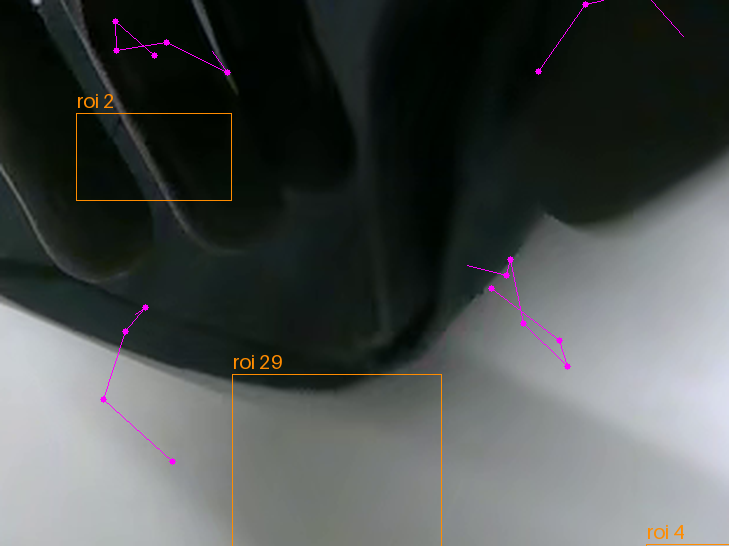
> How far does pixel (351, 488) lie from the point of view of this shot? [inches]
Maybe 8.2 in.
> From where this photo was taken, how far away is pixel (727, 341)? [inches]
It's roughly 7.9 in from the lens.
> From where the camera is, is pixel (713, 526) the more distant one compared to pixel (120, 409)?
No.
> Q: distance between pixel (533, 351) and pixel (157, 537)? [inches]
It's about 3.9 in.
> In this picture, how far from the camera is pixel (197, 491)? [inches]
Its depth is about 8.6 in.
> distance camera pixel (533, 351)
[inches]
Close to 8.4 in.
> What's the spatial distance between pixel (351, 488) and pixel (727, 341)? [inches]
Around 3.5 in.
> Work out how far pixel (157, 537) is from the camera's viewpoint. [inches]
Looks like 8.5 in.
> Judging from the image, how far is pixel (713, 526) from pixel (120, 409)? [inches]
Roughly 5.7 in.
